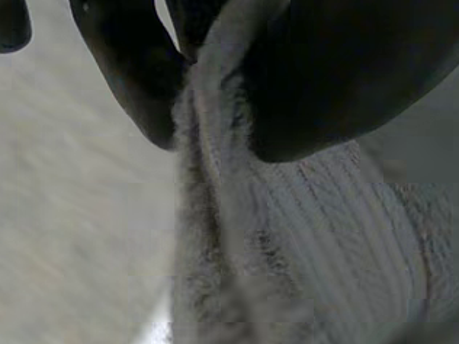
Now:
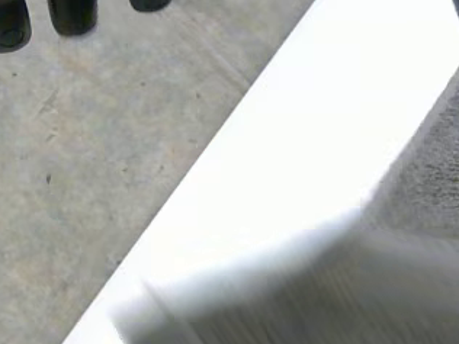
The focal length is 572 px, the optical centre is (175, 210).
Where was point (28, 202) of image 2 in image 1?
[63, 275]
